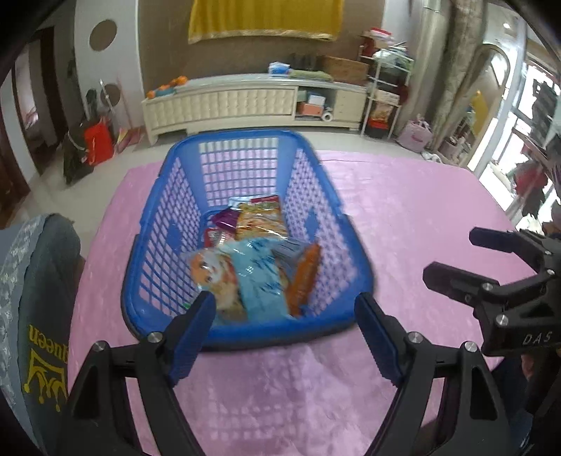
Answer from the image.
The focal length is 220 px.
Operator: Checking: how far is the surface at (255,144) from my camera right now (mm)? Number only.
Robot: 277
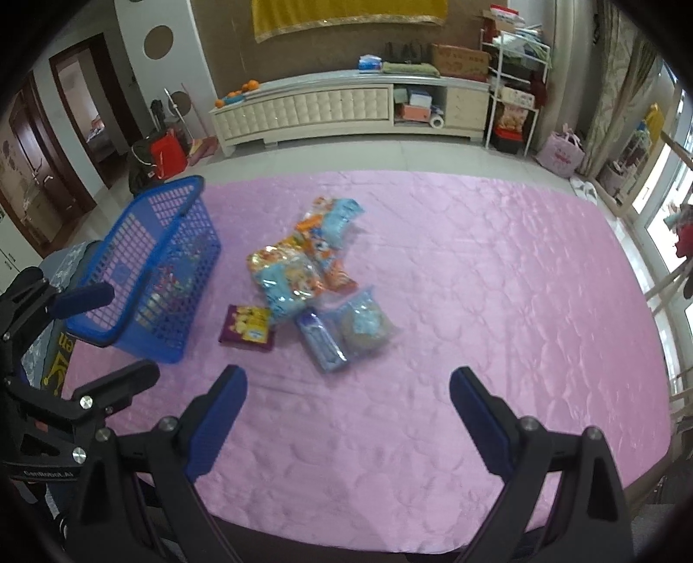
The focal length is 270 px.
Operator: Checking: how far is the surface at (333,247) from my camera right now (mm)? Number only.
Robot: 367
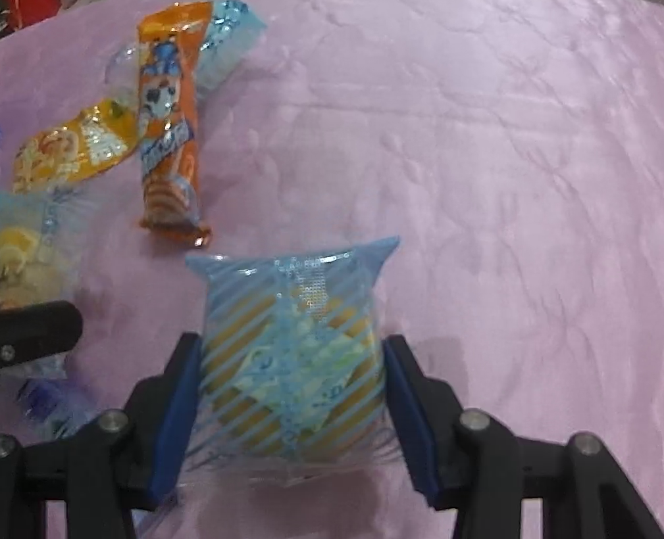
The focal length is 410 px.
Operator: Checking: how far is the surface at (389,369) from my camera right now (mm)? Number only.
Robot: 103
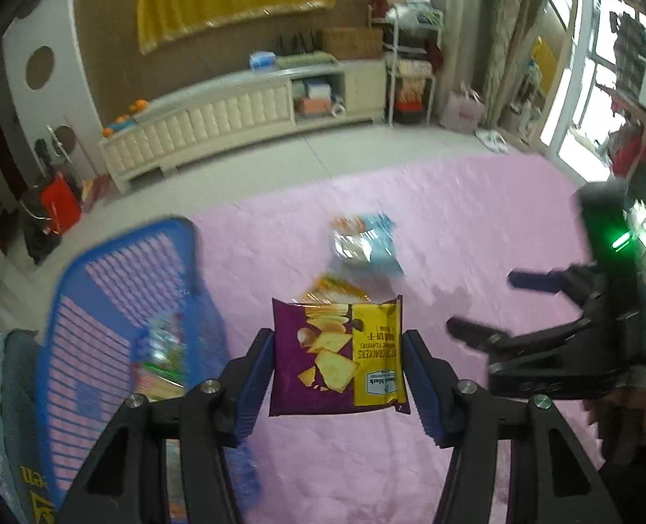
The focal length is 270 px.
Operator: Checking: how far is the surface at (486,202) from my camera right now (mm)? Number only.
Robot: 389
